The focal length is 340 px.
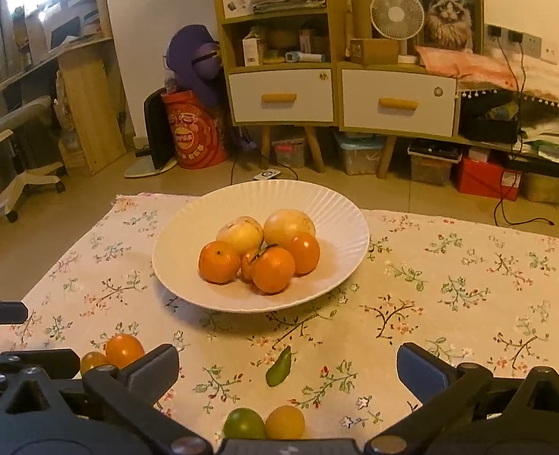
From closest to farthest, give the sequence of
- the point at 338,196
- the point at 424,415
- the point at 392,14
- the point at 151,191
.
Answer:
the point at 424,415
the point at 338,196
the point at 392,14
the point at 151,191

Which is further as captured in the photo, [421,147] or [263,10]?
[421,147]

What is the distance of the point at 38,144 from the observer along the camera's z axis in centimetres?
161.5

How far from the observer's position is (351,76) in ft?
3.20

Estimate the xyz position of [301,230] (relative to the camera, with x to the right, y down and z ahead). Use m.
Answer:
(0.021, 0.002, 0.315)

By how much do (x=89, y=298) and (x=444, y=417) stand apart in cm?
36.6

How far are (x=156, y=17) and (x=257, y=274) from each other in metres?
1.57

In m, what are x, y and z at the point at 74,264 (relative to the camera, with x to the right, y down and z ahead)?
(-0.268, 0.041, 0.382)

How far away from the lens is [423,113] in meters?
0.96

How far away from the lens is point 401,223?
0.38 m

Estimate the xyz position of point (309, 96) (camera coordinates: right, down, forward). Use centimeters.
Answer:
(9.4, -43.2, 106.1)

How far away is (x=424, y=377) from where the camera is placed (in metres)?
0.10

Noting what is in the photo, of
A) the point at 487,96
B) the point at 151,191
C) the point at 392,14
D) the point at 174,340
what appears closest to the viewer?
the point at 174,340

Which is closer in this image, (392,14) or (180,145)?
(392,14)

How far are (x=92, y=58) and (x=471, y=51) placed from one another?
1.75m

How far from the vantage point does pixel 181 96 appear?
48.94 inches

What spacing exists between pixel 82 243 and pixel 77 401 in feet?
1.39

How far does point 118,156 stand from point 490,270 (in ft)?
6.30

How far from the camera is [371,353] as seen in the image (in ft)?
0.79

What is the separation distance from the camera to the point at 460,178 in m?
1.03

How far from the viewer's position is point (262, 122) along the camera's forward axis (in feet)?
3.83

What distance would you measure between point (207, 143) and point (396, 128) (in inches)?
29.60

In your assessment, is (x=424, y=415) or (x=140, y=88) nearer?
(x=424, y=415)
